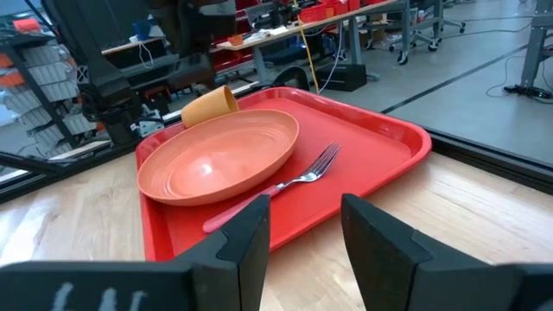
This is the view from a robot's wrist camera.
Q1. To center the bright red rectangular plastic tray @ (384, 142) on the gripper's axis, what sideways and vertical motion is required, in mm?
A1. Right by 135 millimeters and down by 60 millimeters

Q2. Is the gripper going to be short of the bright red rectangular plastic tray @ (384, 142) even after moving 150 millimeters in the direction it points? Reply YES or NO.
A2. YES

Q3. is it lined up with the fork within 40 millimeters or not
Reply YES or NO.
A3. NO

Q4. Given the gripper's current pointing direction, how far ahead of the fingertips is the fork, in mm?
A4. 228 millimeters

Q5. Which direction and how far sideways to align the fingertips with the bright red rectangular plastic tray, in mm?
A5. Right by 135 millimeters

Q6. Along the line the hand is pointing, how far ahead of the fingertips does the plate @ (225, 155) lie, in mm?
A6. 333 millimeters

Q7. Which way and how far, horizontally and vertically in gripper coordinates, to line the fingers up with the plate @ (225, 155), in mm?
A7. Left by 95 millimeters and down by 101 millimeters

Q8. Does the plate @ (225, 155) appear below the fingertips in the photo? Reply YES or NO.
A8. NO

